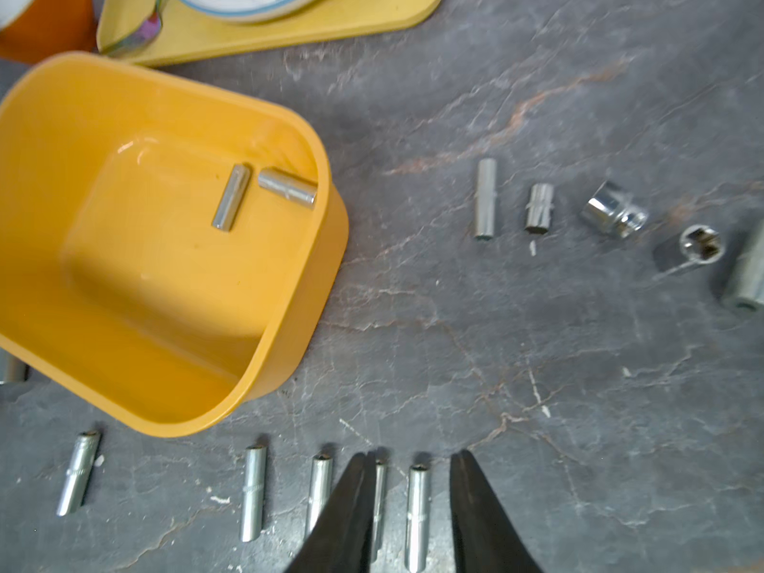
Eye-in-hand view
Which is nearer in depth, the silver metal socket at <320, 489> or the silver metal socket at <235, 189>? The silver metal socket at <320, 489>
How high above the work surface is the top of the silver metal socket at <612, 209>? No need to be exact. 2 centimeters
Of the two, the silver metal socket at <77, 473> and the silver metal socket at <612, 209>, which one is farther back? The silver metal socket at <77, 473>
